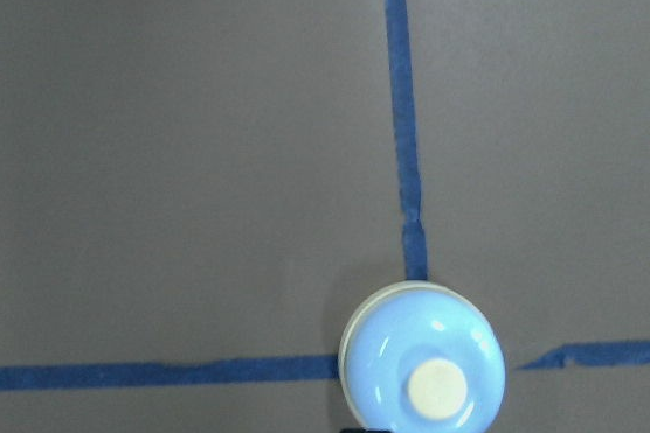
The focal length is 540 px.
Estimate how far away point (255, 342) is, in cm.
22.9
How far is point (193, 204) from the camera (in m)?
0.24
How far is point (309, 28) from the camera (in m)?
0.25
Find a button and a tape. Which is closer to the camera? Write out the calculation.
Button: at (435, 386), depth ≈ 18.5 cm
Tape: at (401, 125), depth ≈ 24.1 cm
Comparison: 18.5 < 24.1
Closer to the camera: button
